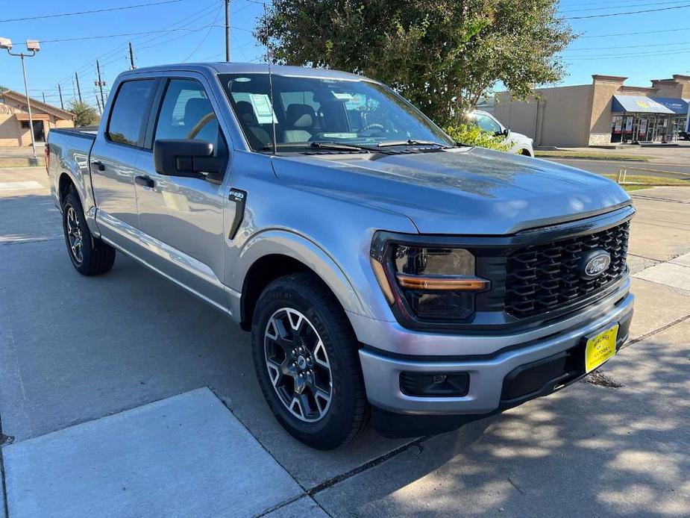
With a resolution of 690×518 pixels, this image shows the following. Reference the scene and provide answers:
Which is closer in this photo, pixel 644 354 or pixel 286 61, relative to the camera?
pixel 644 354

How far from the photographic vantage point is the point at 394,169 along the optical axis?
272 cm

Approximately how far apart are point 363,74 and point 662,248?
452cm

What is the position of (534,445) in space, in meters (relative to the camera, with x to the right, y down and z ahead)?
(1.00, 0.98, 2.88)

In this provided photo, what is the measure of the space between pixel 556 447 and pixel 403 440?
799mm

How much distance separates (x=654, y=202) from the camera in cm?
1033

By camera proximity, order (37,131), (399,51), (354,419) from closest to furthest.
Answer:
(354,419) < (399,51) < (37,131)

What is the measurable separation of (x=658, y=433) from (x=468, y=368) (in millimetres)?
1533

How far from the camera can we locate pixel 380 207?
229 centimetres

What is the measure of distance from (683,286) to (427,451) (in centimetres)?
387

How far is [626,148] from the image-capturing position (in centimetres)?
4197

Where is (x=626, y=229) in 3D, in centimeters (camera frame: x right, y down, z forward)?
(148, -16, 289)

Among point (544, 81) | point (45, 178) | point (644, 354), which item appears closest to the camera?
point (644, 354)

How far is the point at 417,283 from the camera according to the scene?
7.15 ft

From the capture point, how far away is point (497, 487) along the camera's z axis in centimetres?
255

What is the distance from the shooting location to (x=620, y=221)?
2684 mm

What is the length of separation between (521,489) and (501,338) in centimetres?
84

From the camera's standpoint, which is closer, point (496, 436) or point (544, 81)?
point (496, 436)

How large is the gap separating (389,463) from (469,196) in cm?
138

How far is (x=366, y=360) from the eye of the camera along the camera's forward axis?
229cm

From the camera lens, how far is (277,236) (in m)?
2.67

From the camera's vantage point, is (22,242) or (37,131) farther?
(37,131)

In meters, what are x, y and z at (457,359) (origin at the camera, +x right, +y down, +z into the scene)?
(0.45, 0.40, 2.19)
